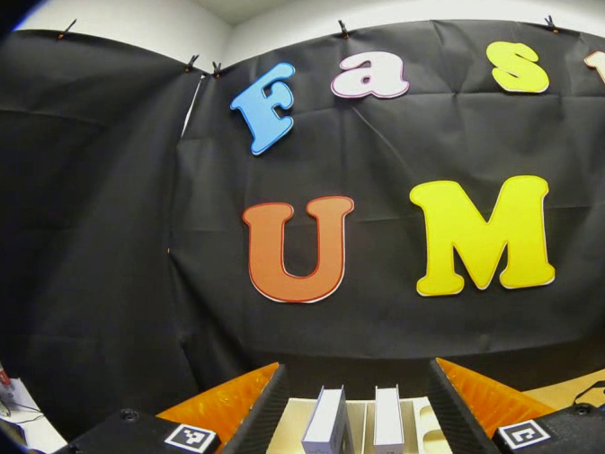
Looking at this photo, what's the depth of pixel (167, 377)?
27.6 in
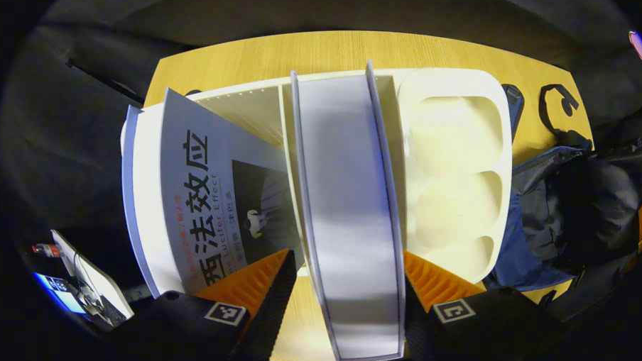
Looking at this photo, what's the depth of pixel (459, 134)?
5.3 in
